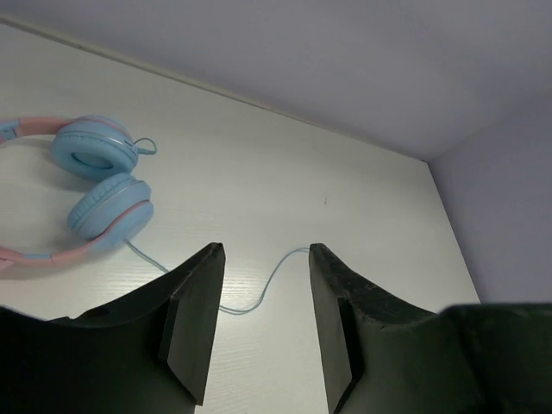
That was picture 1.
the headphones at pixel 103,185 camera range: 0.342 m
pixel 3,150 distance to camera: 0.374 m
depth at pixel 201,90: 0.594 m
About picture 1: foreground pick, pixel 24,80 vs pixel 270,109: pixel 24,80
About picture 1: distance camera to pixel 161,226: 0.442 m
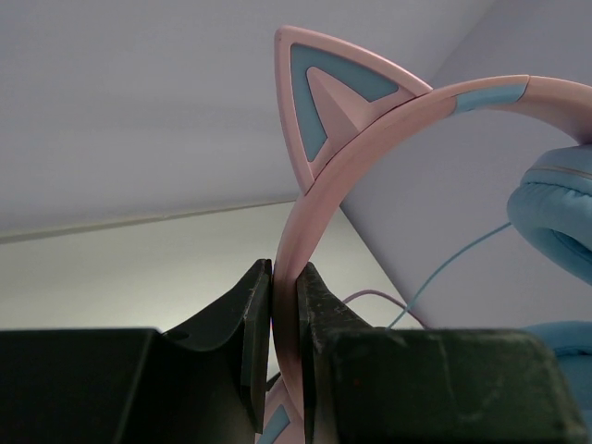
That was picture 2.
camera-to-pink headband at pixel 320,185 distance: 0.120 m
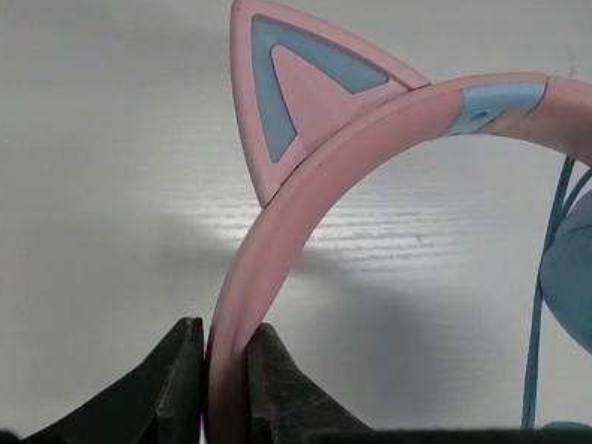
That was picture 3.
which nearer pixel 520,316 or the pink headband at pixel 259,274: the pink headband at pixel 259,274
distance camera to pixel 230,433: 0.124 m
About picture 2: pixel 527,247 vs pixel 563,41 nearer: pixel 563,41
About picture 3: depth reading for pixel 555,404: 0.286 m
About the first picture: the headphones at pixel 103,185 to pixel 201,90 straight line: 0.317 m
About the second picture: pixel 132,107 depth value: 0.530 m
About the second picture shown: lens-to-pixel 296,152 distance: 0.120 m
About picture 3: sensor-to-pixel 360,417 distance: 0.260 m
